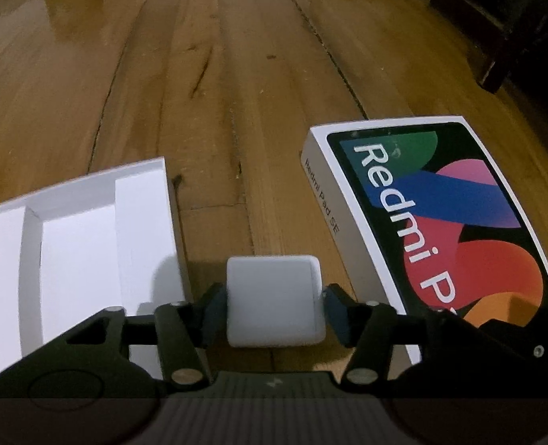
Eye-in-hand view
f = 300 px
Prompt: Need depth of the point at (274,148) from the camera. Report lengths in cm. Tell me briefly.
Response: Looking through the camera, the point at (274,148) is about 24.6cm away.

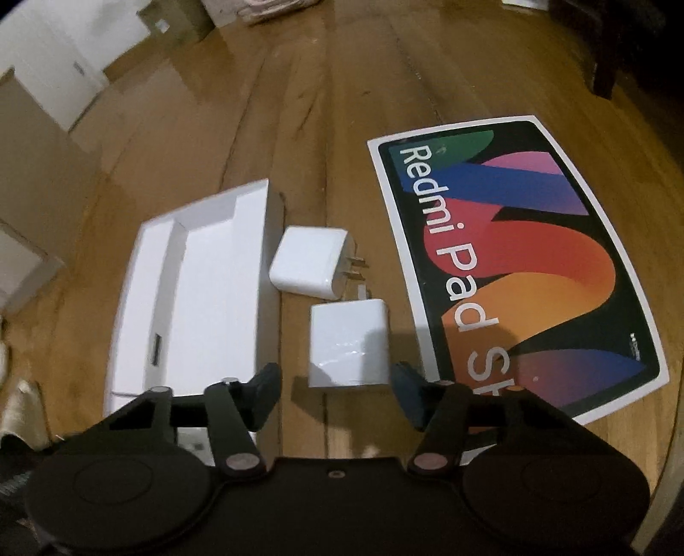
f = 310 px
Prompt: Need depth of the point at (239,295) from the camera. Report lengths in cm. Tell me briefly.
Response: Looking through the camera, the point at (239,295) is about 24.8cm away.

